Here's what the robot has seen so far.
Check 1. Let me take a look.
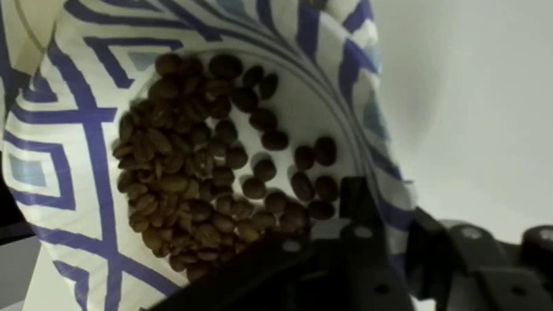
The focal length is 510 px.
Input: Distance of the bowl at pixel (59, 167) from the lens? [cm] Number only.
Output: 19.7
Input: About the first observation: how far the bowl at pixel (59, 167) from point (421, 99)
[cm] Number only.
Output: 14.0
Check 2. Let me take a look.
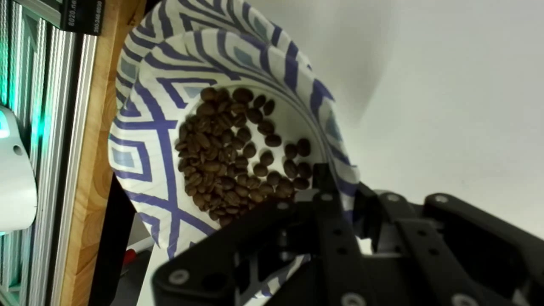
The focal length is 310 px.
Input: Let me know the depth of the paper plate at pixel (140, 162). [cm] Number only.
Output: 20.2
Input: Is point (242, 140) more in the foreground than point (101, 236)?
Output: Yep.
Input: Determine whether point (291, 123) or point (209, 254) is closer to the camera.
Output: point (209, 254)
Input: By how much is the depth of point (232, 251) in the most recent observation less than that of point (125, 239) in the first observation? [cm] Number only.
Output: 11.3
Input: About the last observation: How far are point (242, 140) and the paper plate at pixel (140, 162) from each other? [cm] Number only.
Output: 6.8
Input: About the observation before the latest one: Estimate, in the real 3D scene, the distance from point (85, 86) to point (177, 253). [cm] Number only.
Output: 7.4
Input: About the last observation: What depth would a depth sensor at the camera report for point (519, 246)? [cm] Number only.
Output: 9.9
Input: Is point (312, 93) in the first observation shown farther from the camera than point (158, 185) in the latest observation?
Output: Nope.
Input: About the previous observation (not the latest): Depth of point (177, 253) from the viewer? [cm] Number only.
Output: 20.6
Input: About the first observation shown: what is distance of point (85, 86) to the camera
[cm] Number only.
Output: 19.1
